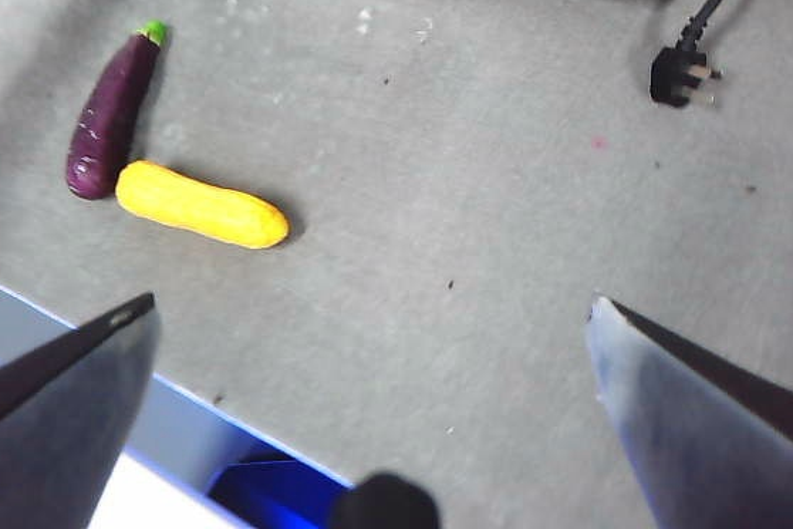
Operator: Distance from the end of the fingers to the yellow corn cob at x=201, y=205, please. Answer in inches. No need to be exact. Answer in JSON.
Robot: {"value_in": 13}
